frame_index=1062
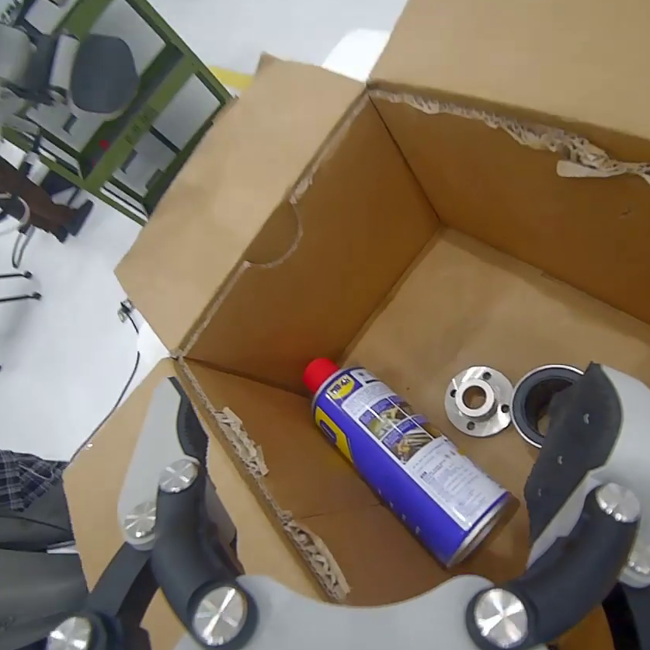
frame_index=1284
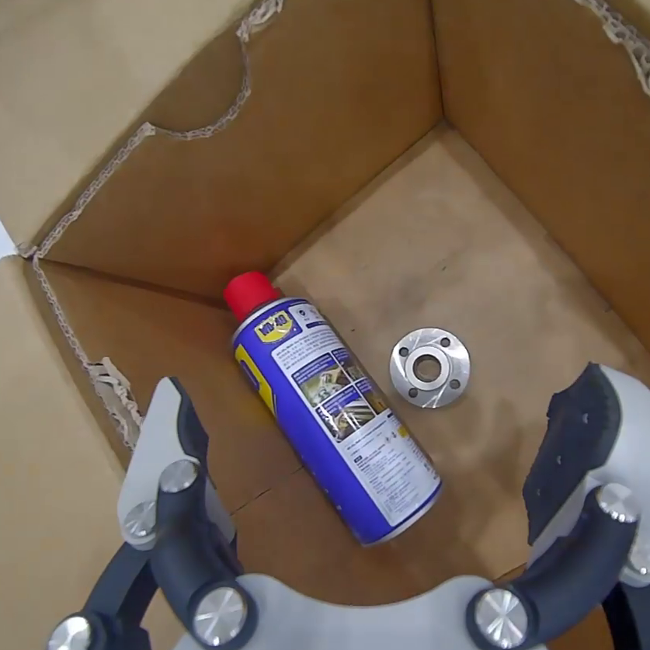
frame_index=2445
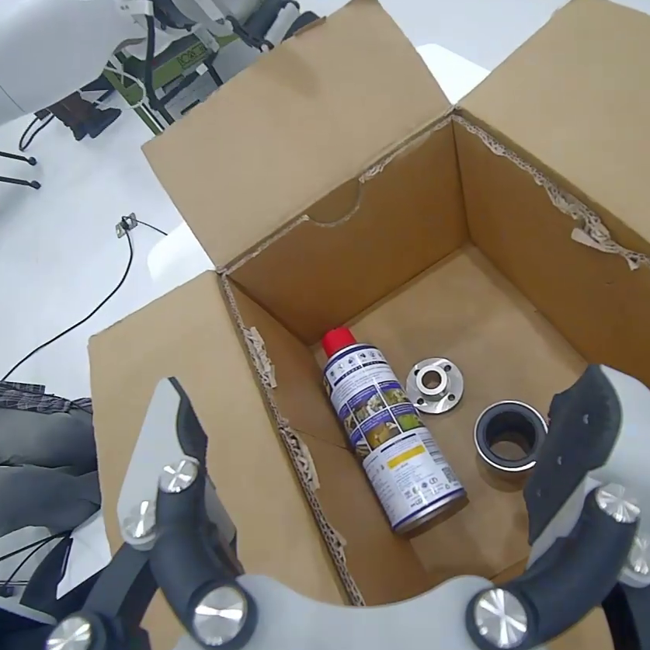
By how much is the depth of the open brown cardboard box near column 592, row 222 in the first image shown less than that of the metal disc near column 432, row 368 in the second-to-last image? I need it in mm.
64 millimetres
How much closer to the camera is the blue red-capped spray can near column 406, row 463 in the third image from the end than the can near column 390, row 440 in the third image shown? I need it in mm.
45 millimetres
